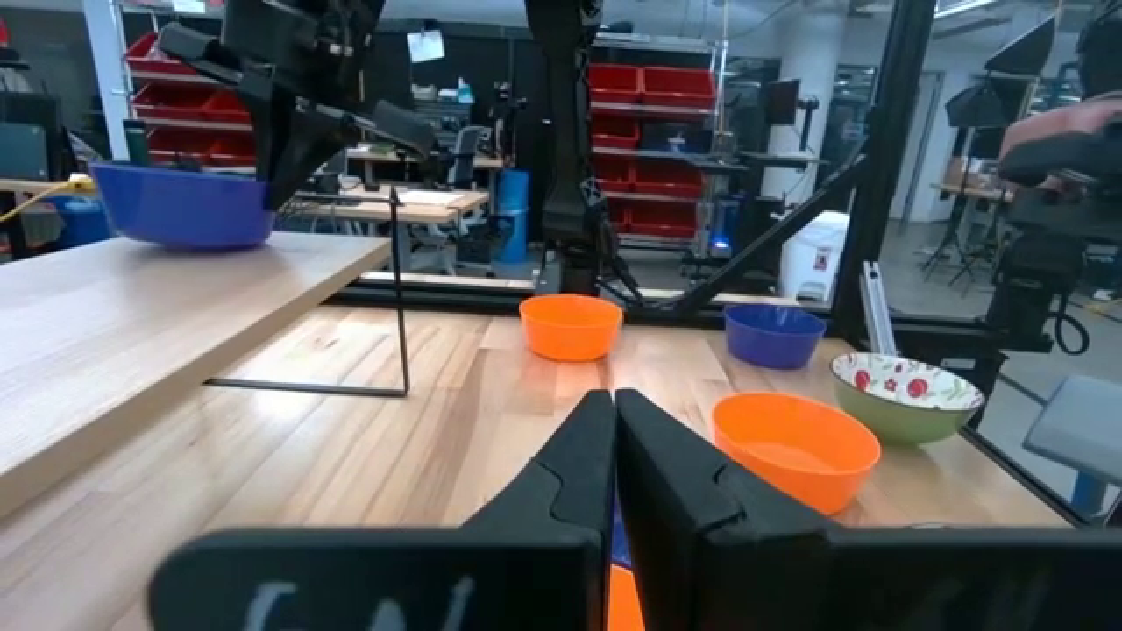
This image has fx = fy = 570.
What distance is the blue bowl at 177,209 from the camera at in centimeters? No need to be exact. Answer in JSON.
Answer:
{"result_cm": 38}
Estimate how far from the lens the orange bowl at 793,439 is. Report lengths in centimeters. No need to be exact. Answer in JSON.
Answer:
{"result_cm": 47}
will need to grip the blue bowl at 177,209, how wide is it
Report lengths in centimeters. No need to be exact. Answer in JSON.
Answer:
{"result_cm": 5}
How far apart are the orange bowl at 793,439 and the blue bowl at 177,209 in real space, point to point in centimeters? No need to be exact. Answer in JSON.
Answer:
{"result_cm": 49}
